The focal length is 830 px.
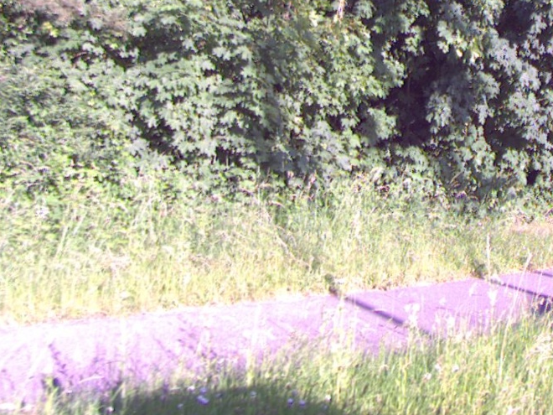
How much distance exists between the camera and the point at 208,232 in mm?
8891

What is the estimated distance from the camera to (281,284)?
26.6ft

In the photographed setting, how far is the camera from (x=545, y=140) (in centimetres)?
1326

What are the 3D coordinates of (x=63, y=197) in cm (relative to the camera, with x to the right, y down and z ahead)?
(-213, -11, 869)

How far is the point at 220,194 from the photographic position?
916 centimetres

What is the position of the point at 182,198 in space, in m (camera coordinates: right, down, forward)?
(-1.02, -0.11, 9.36)

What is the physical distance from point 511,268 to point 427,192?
222 cm

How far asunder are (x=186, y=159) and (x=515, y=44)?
6112 mm

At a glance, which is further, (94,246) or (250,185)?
(250,185)

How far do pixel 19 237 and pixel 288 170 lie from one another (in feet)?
12.5

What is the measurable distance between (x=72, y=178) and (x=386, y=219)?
3.89m

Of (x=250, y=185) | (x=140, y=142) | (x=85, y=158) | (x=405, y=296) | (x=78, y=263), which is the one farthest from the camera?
(x=140, y=142)

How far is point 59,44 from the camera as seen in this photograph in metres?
11.0

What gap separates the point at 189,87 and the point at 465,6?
15.7ft

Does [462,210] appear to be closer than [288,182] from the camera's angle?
No

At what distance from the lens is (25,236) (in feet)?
26.1

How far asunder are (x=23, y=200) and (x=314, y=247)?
3.04 m

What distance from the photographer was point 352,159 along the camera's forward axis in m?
11.5

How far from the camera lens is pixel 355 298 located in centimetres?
800

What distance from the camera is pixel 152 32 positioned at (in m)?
11.1

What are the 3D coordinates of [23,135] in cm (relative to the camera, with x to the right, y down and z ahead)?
(-281, -78, 964)

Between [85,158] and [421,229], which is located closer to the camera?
[85,158]

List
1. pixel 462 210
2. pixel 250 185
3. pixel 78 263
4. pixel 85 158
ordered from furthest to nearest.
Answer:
1. pixel 462 210
2. pixel 250 185
3. pixel 85 158
4. pixel 78 263
